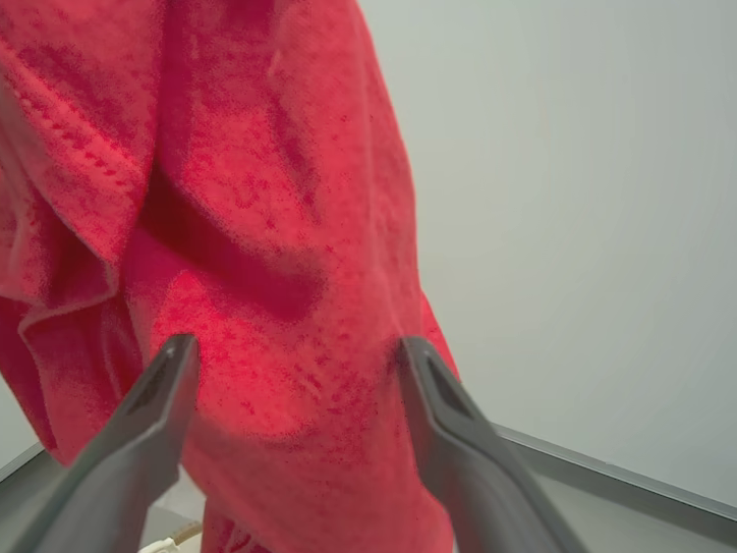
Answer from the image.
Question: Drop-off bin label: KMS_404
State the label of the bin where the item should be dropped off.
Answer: KMS_404

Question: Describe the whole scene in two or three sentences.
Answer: A large piece of red fabric hangs in folds in front of the camera, filling much of the left and centre of the view. Two dark grey gripper fingers reach in from the bottom edge. Behind them is a plain pale grey surface with a strip along its lower edge.

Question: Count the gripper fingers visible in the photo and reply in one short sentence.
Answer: There are two gripper fingers visible.

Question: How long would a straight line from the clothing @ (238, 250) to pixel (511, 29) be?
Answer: 505 mm

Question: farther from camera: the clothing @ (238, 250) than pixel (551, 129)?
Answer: nope

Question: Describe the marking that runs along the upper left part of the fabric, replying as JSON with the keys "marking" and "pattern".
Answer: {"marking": "stitching", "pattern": "dashed diagonal line"}

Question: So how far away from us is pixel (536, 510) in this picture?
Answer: 71 mm

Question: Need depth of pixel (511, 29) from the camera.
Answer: 526 mm

